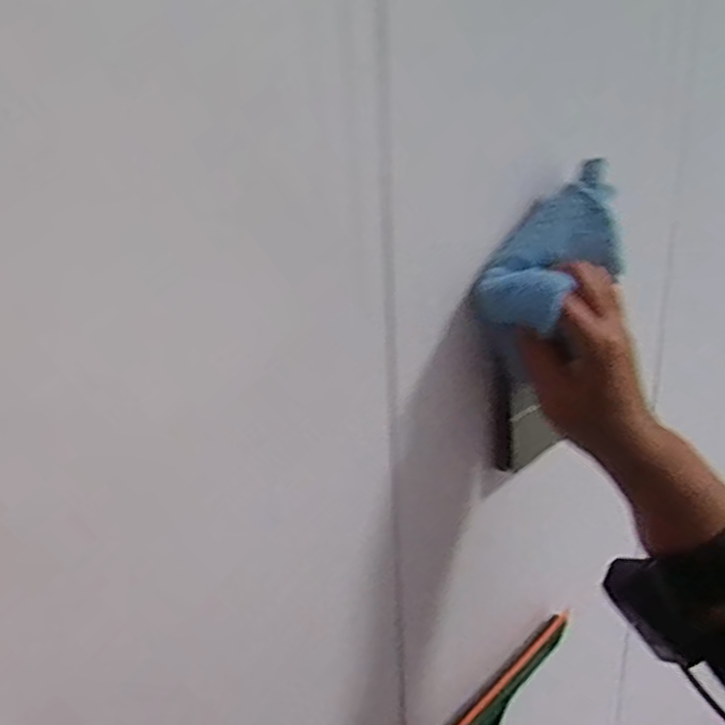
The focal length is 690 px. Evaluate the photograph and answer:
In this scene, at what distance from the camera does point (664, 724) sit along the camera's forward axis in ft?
2.49

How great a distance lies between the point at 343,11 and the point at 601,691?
757 millimetres

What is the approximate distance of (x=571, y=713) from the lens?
0.79 meters

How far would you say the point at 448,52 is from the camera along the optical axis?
43.2cm

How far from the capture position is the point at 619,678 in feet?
2.52

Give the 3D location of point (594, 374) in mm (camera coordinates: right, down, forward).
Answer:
(141, 7, 418)

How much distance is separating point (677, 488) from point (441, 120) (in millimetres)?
293

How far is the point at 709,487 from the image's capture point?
420 millimetres

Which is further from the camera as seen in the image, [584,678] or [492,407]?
[584,678]

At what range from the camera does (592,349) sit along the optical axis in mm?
413

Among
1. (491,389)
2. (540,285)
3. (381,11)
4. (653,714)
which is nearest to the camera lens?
(381,11)

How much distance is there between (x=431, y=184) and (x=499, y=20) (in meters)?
0.19

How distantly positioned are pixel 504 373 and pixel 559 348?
59mm

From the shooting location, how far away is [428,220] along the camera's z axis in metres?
0.58

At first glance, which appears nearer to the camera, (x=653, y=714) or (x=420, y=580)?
(x=420, y=580)

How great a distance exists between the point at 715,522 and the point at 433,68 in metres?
0.34

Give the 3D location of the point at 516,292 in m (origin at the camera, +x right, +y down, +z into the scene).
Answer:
(0.093, -0.042, 0.415)

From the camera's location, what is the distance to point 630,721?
0.77 meters

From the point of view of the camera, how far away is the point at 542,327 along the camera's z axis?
415 mm

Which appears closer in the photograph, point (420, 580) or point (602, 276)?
point (602, 276)

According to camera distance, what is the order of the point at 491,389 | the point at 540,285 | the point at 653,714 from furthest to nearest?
the point at 653,714
the point at 491,389
the point at 540,285

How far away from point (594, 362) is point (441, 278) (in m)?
0.23

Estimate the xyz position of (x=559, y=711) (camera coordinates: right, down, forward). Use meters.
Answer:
(0.228, 0.404, 0.796)
